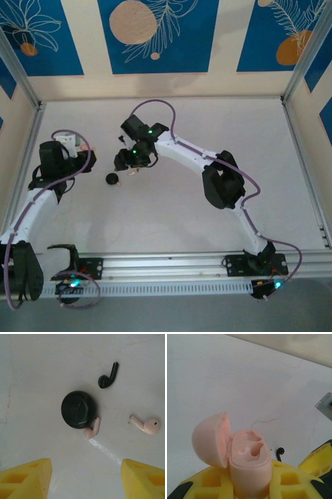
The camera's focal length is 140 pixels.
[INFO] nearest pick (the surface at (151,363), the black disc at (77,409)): the surface at (151,363)
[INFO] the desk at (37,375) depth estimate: 21.6 cm
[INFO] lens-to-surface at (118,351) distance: 14.8 cm
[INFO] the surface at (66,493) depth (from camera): 23.1 cm
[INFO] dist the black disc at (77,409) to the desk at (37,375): 10.2 cm
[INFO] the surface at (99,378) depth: 15.7 cm
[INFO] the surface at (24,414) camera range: 25.0 cm
